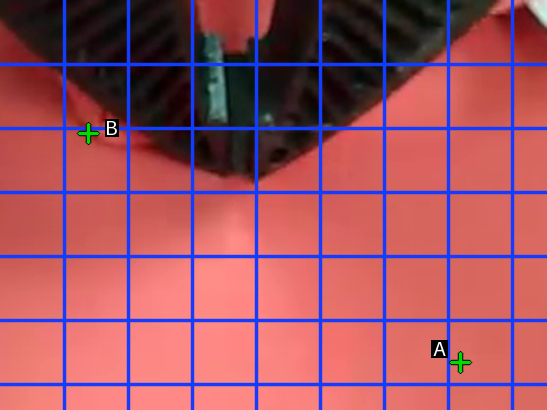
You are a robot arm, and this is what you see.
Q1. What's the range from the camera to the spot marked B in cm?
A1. 13.1 cm.

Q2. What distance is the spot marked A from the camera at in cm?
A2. 12.4 cm.

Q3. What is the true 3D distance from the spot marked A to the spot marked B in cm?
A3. 6.2 cm.

